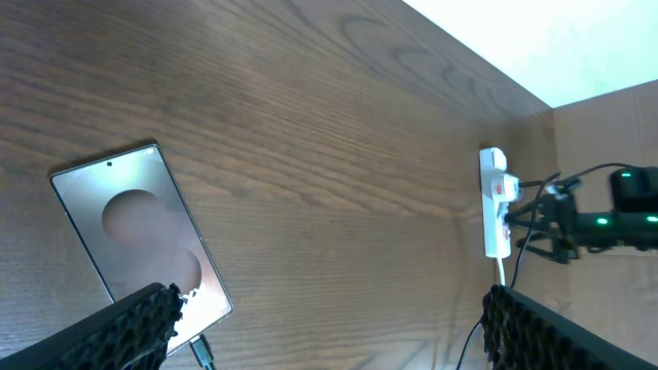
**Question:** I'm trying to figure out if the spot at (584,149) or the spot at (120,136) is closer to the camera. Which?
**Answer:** spot at (120,136)

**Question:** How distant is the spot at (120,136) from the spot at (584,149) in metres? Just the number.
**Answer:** 1.050

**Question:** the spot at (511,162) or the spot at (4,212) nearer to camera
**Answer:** spot at (4,212)

